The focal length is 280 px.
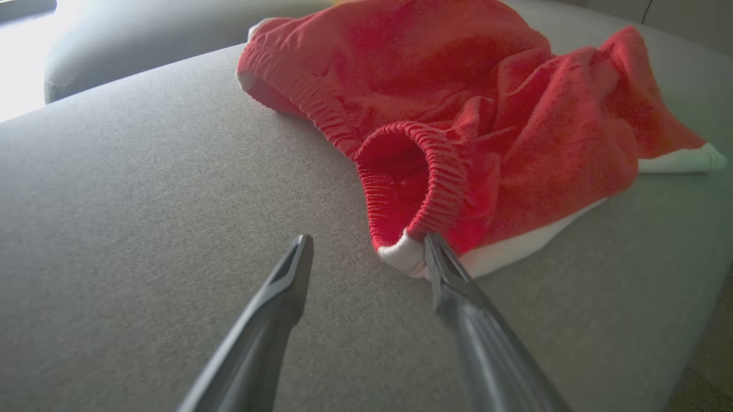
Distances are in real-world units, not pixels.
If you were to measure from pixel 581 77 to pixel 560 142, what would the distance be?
43mm

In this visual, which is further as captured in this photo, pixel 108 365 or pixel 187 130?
pixel 187 130

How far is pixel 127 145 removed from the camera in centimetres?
18.1

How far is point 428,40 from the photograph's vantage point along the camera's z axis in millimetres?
188

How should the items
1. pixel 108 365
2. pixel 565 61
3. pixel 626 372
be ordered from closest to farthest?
pixel 108 365, pixel 626 372, pixel 565 61

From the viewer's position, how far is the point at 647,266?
0.497ft

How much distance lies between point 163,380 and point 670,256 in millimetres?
266

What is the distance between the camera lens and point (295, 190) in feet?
0.510

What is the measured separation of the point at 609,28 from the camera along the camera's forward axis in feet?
1.171

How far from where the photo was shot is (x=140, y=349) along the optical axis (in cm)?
10.6

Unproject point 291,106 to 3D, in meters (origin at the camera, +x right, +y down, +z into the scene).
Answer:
(-0.050, -0.075, 0.186)

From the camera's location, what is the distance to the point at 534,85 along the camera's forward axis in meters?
0.159

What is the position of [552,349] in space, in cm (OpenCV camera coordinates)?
(8.3, 5.9, 12.2)

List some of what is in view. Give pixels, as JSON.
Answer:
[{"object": "elastic waistband", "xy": [424, 182]}]

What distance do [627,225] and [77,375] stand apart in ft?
0.918

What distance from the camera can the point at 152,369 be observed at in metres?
0.102

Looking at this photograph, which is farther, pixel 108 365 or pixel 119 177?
pixel 119 177

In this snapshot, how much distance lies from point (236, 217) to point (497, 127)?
15.1cm
